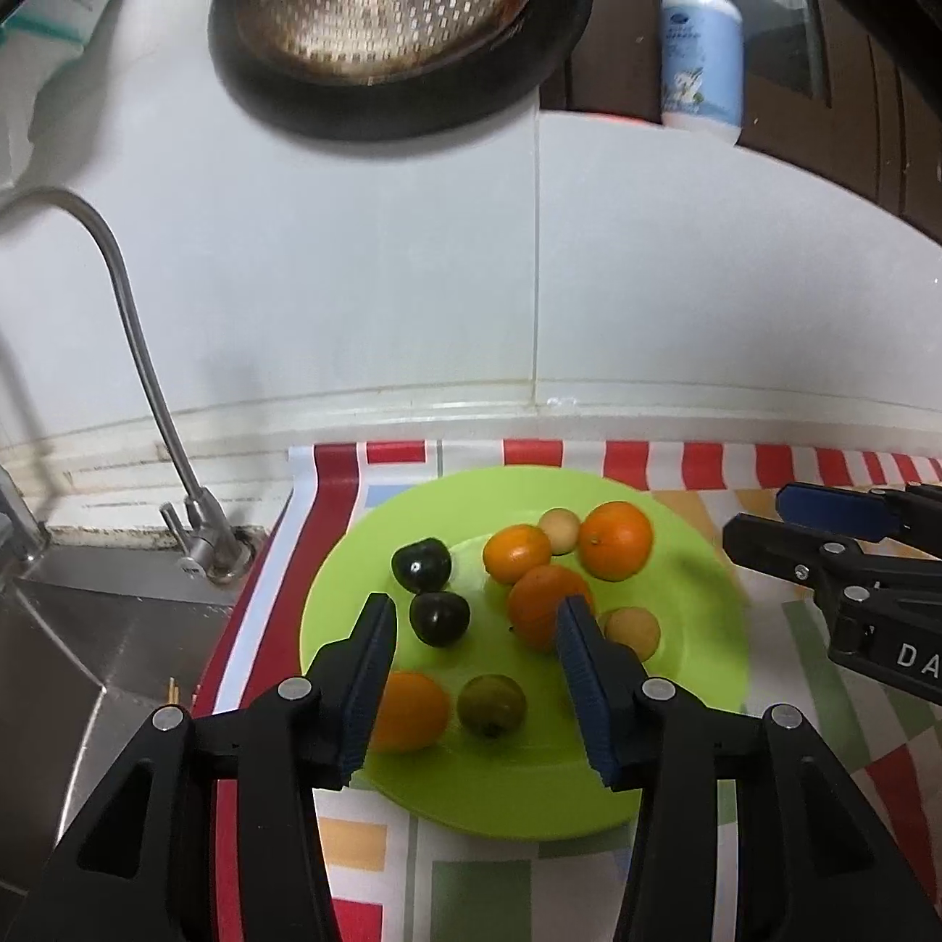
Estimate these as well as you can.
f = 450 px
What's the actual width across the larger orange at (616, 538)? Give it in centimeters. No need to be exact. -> 4
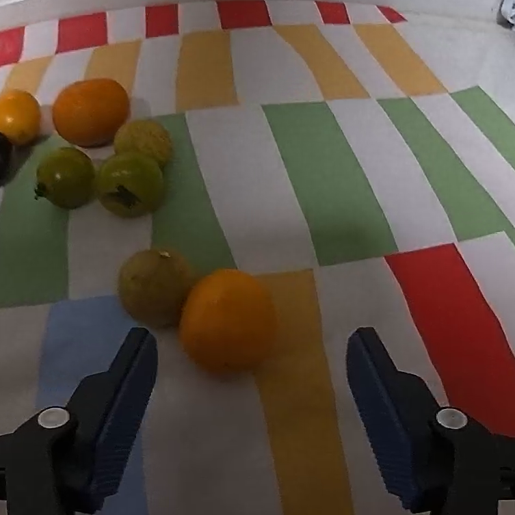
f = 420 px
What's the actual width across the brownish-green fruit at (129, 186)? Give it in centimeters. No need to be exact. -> 3
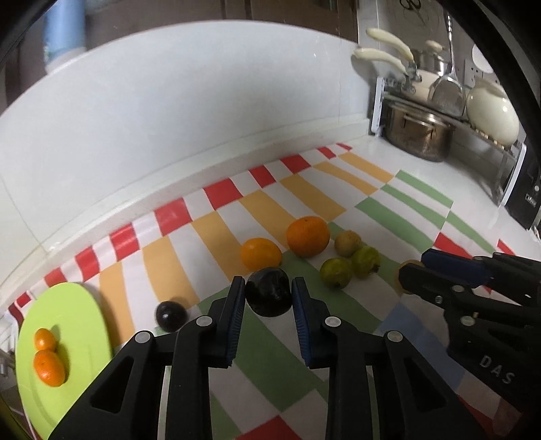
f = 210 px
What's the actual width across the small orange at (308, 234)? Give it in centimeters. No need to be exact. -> 4
